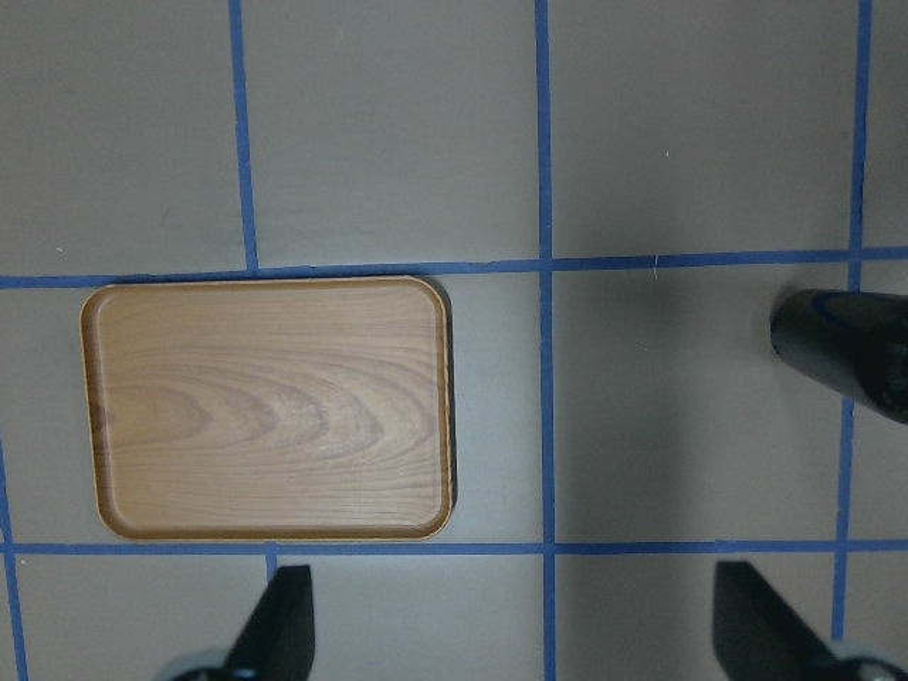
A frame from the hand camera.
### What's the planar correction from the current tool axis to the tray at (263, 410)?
Left: 17.8 centimeters, down: 4.2 centimeters

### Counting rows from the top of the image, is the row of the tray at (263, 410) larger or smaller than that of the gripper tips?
Smaller

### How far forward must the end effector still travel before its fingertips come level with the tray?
39.4 centimeters

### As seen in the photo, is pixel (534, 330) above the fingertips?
Yes

